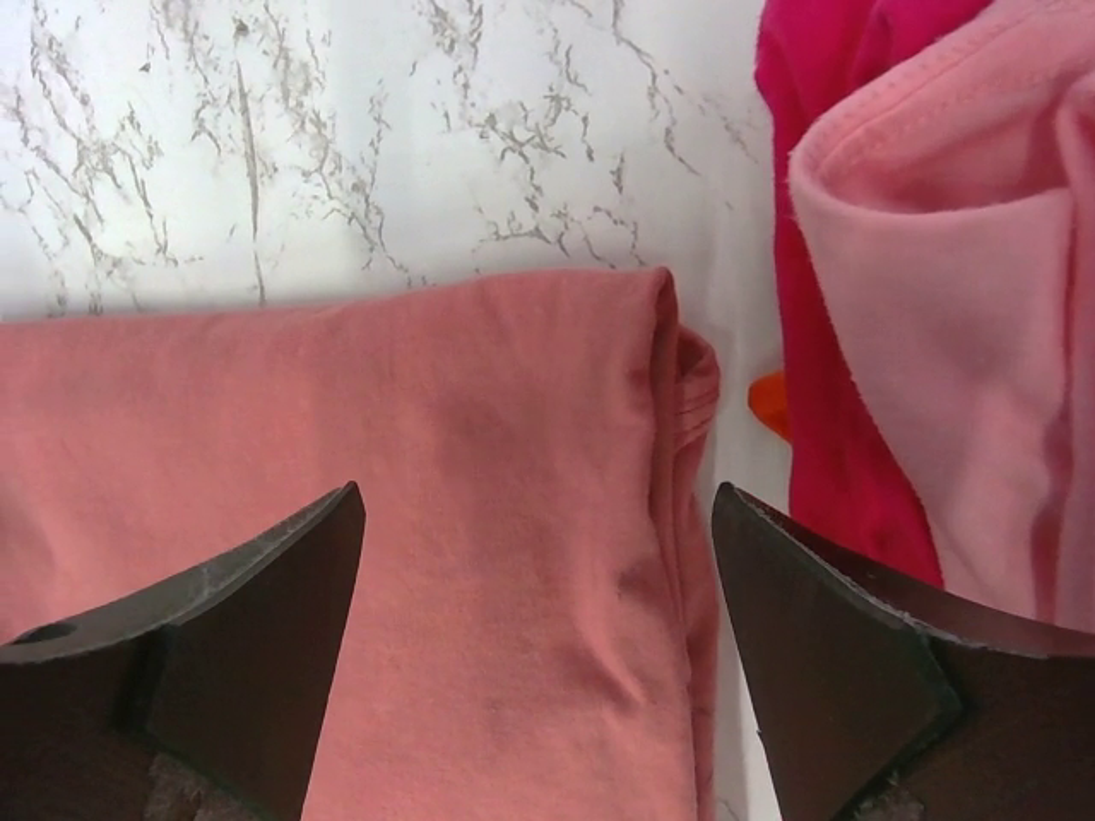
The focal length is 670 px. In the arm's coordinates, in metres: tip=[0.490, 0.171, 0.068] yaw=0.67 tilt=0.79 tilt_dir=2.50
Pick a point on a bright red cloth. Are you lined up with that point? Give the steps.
Bright red cloth: at (823, 50)
Where the gripper would land if lowered straight down: (564, 478)
Gap right in the picture ≈ 0.056 m
Gap up in the picture ≈ 0.091 m
Picture right, in the arm's axes = (cos(yaw), sin(yaw)) = (cos(0.67), sin(0.67)) = (0.784, 0.621)
Picture up, in the arm's axes = (-sin(yaw), cos(yaw)) = (-0.621, 0.784)
Move = gap right · picture right + gap up · picture up = 0.056 · (0.784, 0.621) + 0.091 · (-0.621, 0.784) = (-0.013, 0.106) m
Goal = tip + move = (0.490, 0.171) + (-0.013, 0.106) = (0.477, 0.277) m
Distance to move = √((-0.013)² + 0.106²) = 0.107 m
Lined up (within 0.02 m)? 0.107 ≥ 0.02, so no
